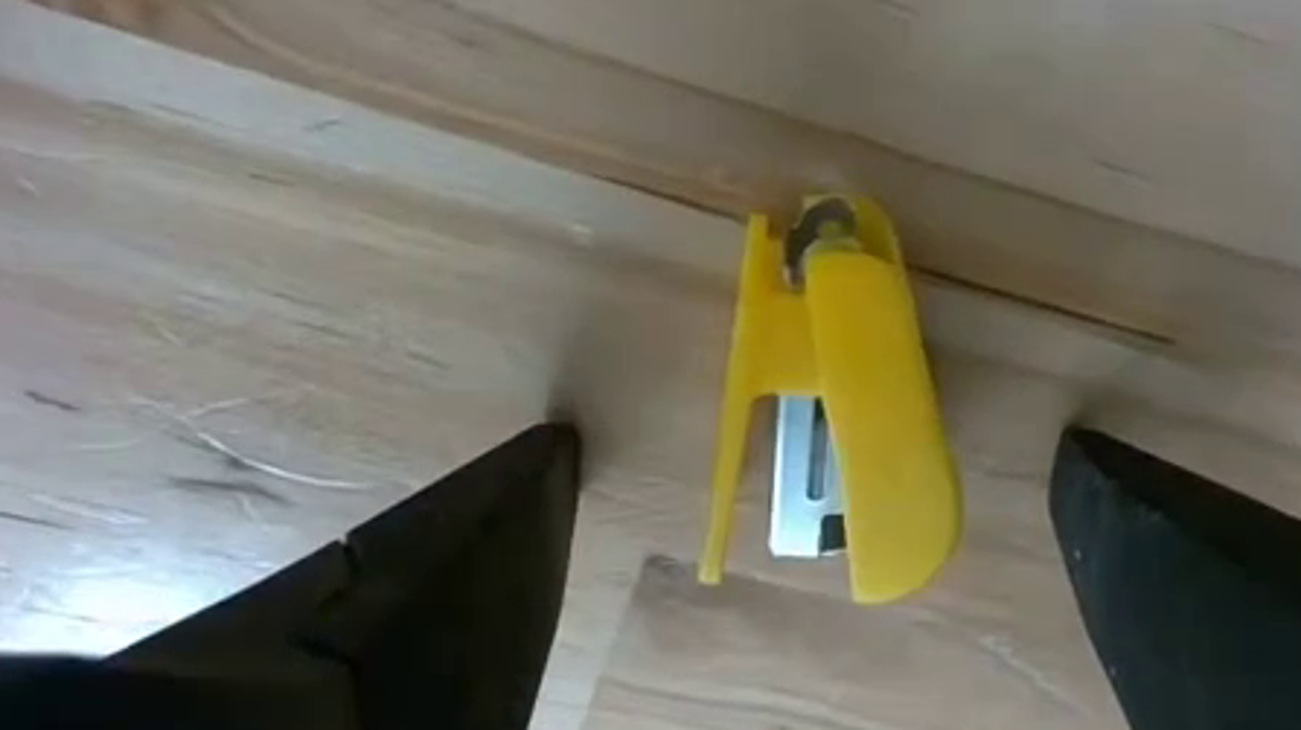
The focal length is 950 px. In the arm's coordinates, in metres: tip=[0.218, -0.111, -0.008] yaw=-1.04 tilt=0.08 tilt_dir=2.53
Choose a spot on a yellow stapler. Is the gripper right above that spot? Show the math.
Yellow stapler: at (842, 399)
Going straight down, the gripper lands at: (827, 486)
Error right in the picture ≈ 0.001 m
Error up in the picture ≈ 0.021 m
Picture right, in the arm's axes = (cos(yaw), sin(yaw)) = (cos(-1.04), sin(-1.04)) = (0.506, -0.862)
Picture up, in the arm's axes = (-sin(yaw), cos(yaw)) = (0.862, 0.506)
Move = error right × picture right + error up × picture up = 0.001 × (0.506, -0.862) + 0.021 × (0.862, 0.506) = (0.019, 0.010) m
Target = tip + move = (0.218, -0.111) + (0.019, 0.010) = (0.237, -0.101) m
Distance to move = √(0.019² + 0.010²) = 0.021 m
Lined up (within 0.02 m)? 0.021 ≥ 0.02, so no
